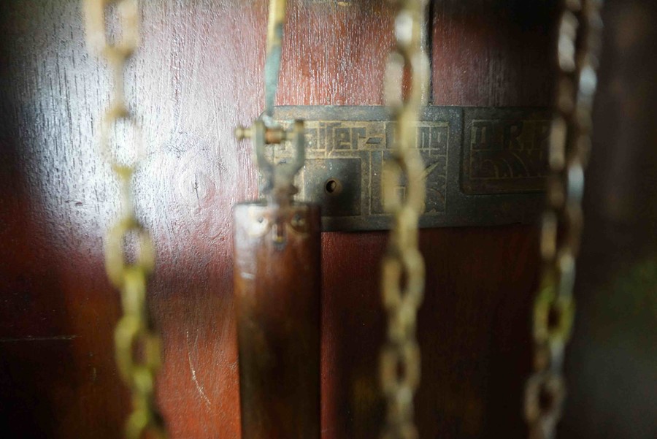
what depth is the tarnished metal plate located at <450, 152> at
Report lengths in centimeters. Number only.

30.6

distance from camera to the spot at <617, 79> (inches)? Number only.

12.7

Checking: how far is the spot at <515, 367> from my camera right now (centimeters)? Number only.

33.8

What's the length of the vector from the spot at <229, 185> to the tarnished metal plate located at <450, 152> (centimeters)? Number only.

11.0

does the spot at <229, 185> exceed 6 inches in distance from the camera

Yes

